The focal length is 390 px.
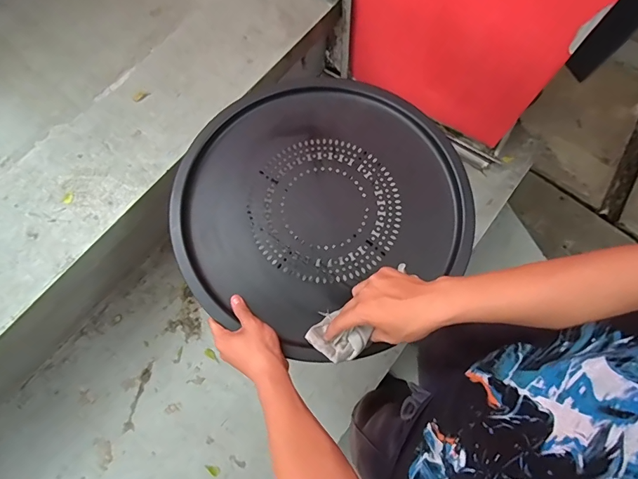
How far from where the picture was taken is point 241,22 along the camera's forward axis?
3.157ft

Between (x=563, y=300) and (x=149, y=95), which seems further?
(x=149, y=95)

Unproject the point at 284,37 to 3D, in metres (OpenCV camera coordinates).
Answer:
(-0.083, -0.485, 0.944)

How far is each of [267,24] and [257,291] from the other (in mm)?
715

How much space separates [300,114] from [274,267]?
10.07 inches

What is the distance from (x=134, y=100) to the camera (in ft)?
2.903

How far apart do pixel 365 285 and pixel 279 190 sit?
22.6 centimetres

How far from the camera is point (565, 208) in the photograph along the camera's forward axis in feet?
5.550

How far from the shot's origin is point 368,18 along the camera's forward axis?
1.019 m

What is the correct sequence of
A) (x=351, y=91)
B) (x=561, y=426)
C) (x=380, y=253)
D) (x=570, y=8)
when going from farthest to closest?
(x=570, y=8), (x=351, y=91), (x=380, y=253), (x=561, y=426)

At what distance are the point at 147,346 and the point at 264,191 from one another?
25.48 inches

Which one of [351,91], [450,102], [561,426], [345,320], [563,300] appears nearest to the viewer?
[561,426]

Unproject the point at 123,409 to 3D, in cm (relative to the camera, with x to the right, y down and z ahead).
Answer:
(-49.2, 42.9, 99.0)

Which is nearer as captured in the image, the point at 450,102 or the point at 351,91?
the point at 351,91

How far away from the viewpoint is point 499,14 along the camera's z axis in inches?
33.76

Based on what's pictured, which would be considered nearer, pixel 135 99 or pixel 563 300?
pixel 563 300

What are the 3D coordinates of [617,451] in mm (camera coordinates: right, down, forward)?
(170, 121, 224)

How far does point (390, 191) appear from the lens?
2.027 ft

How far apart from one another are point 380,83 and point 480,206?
0.481 m

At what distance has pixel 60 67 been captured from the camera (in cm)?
90.0

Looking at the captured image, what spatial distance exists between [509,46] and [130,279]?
1133mm

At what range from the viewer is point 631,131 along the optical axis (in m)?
1.809

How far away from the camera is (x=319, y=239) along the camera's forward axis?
593 mm
